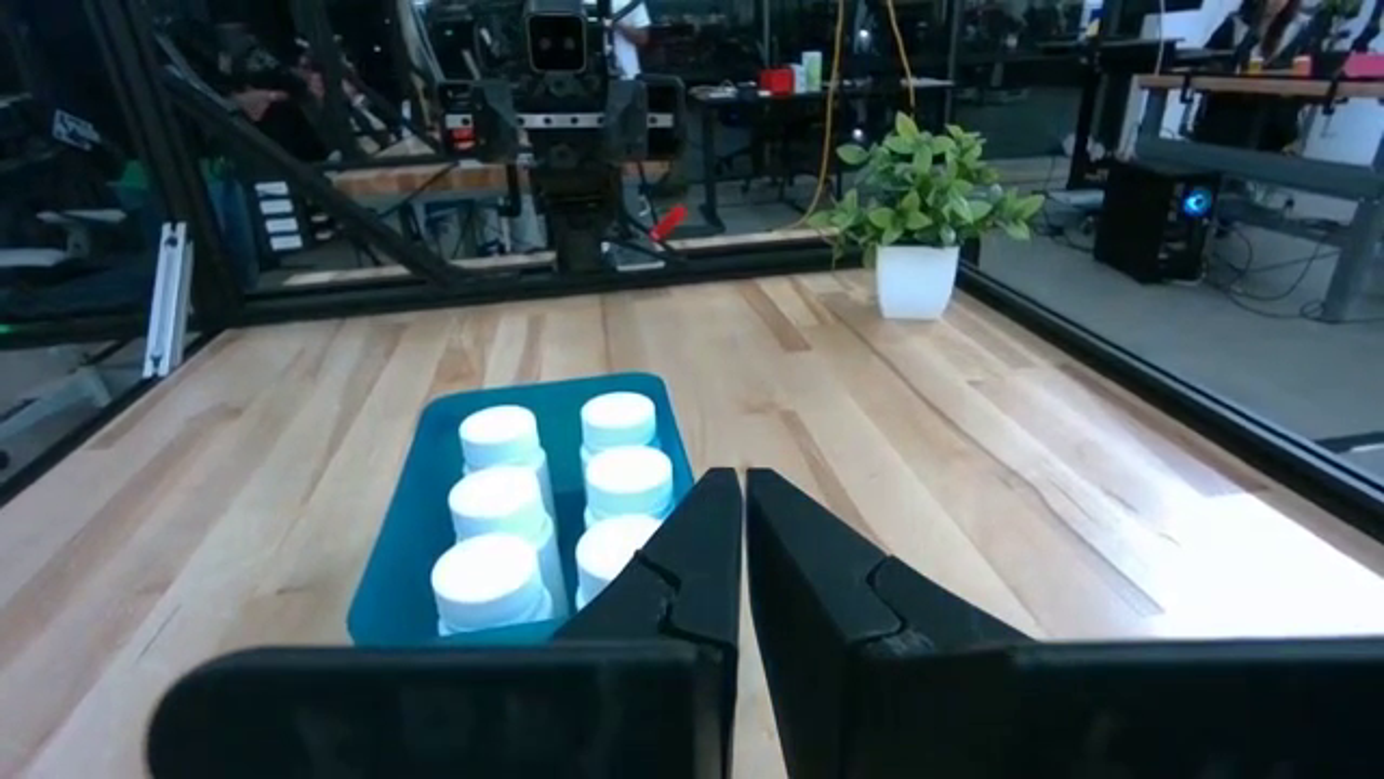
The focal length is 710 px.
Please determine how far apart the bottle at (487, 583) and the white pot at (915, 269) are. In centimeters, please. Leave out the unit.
46.4
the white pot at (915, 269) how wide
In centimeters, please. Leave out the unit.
6.3
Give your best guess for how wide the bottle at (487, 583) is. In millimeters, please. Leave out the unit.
32
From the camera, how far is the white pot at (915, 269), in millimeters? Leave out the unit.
578
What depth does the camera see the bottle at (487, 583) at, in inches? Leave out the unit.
8.7
